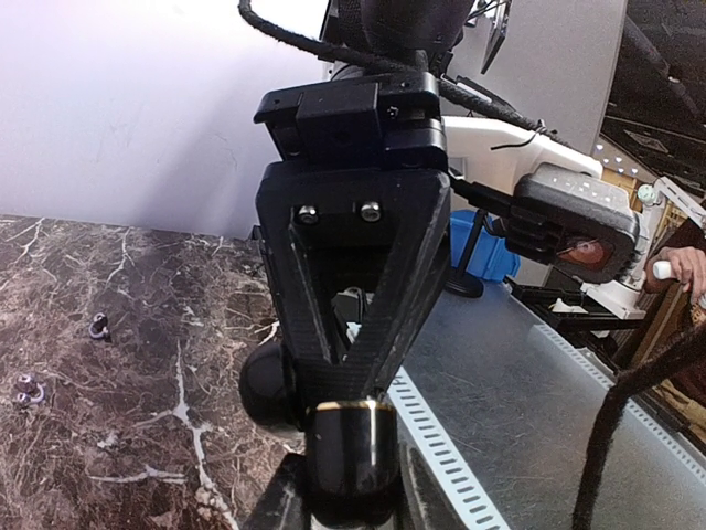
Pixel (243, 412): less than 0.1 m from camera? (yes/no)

no

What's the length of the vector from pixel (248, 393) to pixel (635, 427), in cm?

roughly 55.6 cm

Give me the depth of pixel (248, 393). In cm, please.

The camera is 8.4 cm from pixel (248, 393).

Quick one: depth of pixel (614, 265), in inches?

Looks like 4.5 in.

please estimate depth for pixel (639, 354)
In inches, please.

It's about 74.3 in away.

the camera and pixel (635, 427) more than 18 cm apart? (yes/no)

yes

